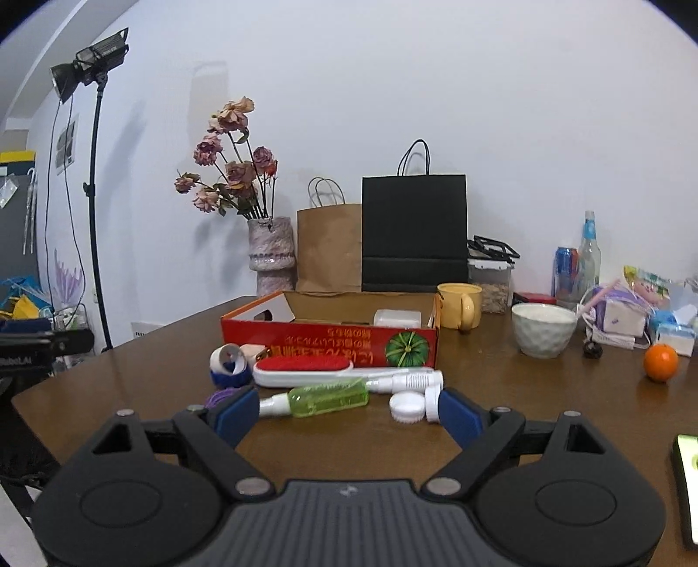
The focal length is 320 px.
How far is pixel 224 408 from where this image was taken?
0.343 feet

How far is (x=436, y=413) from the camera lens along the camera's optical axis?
30.9cm

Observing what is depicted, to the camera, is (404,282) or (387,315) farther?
(404,282)

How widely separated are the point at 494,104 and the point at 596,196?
1.190ft

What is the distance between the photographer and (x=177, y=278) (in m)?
1.155

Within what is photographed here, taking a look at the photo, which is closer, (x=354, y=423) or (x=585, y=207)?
(x=354, y=423)

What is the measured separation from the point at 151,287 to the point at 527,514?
1491mm

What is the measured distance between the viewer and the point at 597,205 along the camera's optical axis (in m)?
0.637

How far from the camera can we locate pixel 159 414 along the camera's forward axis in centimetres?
33.8

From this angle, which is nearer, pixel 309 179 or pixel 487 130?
pixel 487 130

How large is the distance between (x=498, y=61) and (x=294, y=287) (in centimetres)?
90.0

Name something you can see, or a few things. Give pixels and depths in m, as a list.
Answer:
- red box (327, 345): 0.445 m
- red brush (303, 365): 0.405 m
- green bottle (330, 397): 0.341 m

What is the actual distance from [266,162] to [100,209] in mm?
1228

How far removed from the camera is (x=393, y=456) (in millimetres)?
277

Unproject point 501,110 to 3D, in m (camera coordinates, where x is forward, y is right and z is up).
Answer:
(0.660, 0.396, 0.537)

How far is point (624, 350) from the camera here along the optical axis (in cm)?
43.6

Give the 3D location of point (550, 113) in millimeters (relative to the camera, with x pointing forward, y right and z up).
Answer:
(612, 529, 534)

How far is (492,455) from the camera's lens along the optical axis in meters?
0.066
